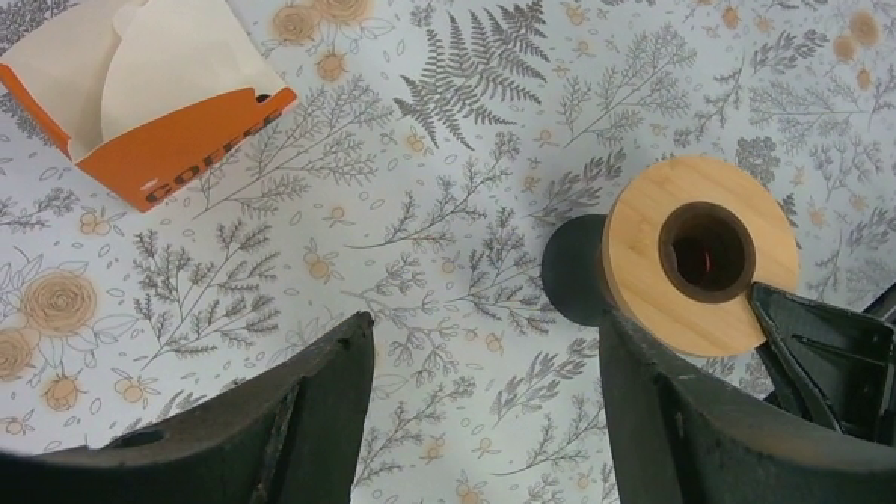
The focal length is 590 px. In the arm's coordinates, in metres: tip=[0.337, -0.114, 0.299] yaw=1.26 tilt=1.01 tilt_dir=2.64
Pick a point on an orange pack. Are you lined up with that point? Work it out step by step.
Orange pack: at (145, 82)
Going straight down, the gripper lands at: (369, 323)
Gap right in the image ~ -0.135 m
Gap up in the image ~ 0.136 m
Image right, in the arm's axes = (cos(yaw), sin(yaw)) = (cos(1.26), sin(1.26)) = (0.306, 0.952)
Image up, in the arm's axes = (-sin(yaw), cos(yaw)) = (-0.952, 0.306)
Move = gap right * image right + gap up * image up = -0.135 * (0.306, 0.952) + 0.136 * (-0.952, 0.306) = (-0.171, -0.087) m
Target = tip + move = (0.337, -0.114) + (-0.171, -0.087) = (0.166, -0.201) m
Distance to move = sqrt((-0.171)**2 + (-0.087)**2) = 0.192 m
Lined up (within 0.02 m)? 0.192 >= 0.02, so no
